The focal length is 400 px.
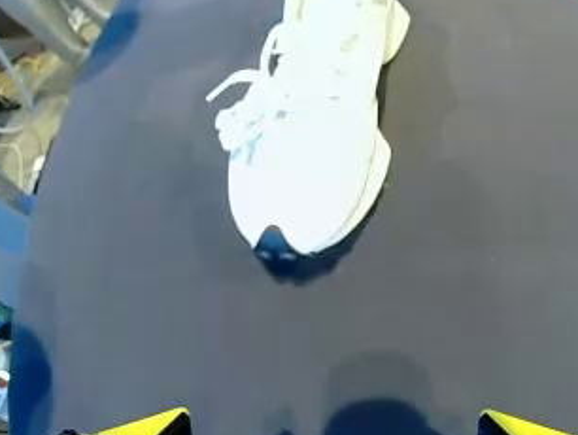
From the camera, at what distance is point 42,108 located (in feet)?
5.745

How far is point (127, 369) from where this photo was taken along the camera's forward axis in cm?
27.0

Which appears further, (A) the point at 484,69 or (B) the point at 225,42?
(B) the point at 225,42

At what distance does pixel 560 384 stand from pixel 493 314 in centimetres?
6.9

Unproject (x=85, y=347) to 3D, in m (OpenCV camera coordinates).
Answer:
(-0.171, 0.100, 0.286)

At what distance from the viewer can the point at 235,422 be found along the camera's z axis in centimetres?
23.8

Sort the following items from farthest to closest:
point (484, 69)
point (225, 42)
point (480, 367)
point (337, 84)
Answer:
point (225, 42) > point (484, 69) > point (337, 84) > point (480, 367)

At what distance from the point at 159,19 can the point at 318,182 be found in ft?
1.209

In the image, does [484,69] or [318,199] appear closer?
[318,199]

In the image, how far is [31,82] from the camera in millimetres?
1927

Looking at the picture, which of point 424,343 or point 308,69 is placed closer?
point 424,343

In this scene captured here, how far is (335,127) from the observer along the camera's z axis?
0.796ft

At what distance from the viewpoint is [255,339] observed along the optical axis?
0.259 meters

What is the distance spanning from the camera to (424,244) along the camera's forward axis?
10.24 inches

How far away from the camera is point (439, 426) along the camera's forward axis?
0.209 metres

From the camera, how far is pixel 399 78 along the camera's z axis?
12.78 inches

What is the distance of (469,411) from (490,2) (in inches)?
15.95

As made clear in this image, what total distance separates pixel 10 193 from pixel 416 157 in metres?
0.737

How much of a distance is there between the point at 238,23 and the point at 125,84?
14.0 centimetres

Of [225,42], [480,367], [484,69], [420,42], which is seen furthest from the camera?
[225,42]

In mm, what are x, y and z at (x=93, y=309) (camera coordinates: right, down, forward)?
(-165, 70, 298)

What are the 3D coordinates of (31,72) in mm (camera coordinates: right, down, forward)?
(-1614, -946, 1983)

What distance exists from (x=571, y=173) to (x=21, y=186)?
1962 millimetres
